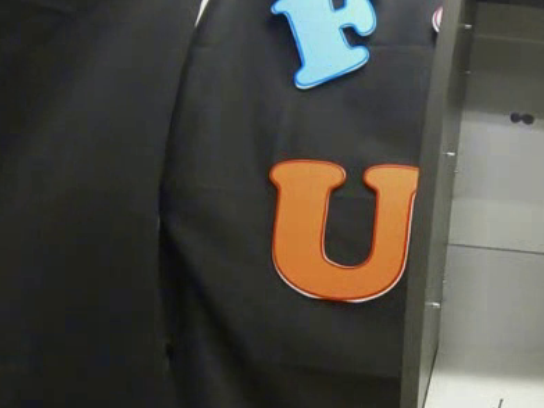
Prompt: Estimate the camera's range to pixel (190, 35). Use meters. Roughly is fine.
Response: Somewhere near 0.96 m.

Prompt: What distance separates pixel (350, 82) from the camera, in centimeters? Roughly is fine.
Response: 87 cm or so.

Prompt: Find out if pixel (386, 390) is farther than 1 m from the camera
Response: nope

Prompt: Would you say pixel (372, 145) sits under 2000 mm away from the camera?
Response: yep

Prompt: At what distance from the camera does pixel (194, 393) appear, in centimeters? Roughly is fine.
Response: 93 cm or so.

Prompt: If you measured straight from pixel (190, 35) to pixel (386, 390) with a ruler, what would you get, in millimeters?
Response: Somewhere around 947 mm.

